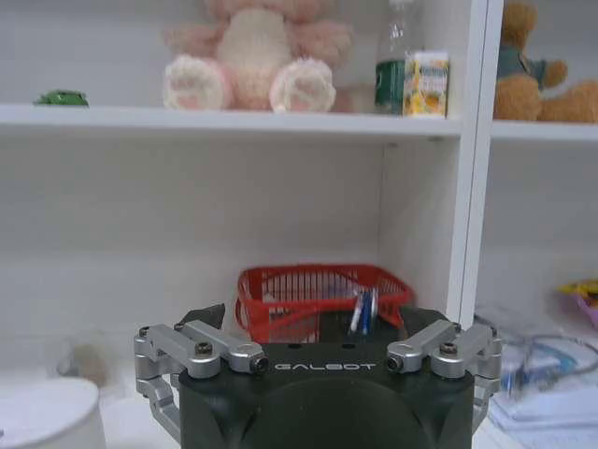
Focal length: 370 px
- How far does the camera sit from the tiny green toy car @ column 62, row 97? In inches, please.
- It's about 15.5 in away.
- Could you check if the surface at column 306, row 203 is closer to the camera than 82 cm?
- Yes.
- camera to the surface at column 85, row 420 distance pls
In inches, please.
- Close to 11.3 in.
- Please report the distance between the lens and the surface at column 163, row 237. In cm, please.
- Around 62.2 cm.
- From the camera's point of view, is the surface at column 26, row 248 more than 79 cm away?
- No.
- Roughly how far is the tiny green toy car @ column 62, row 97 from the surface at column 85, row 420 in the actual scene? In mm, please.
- Straight line: 323 mm.
